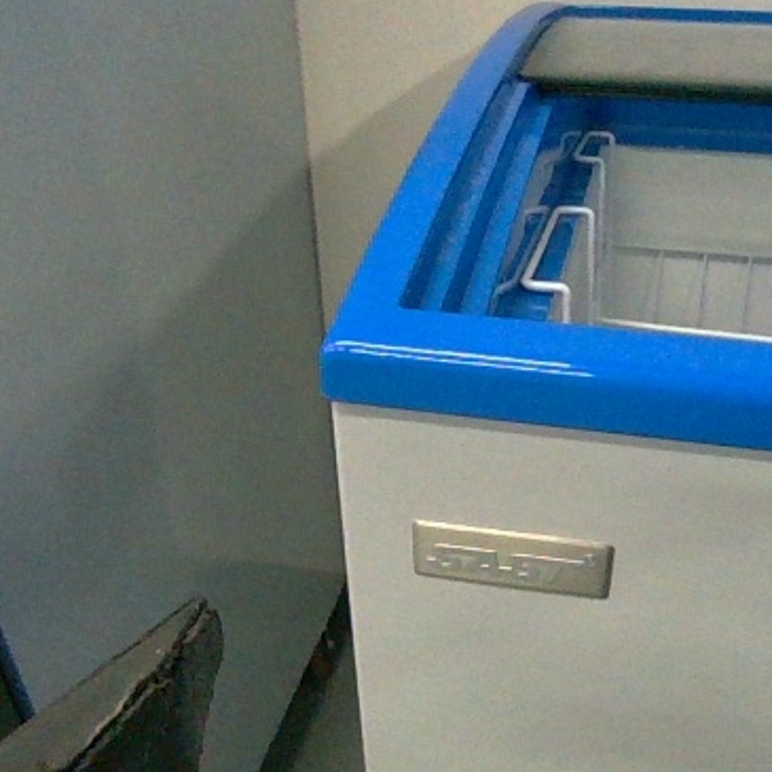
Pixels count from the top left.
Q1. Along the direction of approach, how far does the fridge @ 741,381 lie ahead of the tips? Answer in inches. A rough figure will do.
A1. 6

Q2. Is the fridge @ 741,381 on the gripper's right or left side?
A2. right

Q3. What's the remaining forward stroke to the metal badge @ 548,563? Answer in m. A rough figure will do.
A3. 0.17

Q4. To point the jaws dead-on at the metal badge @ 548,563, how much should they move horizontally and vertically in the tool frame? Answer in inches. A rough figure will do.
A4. right by 1; down by 5

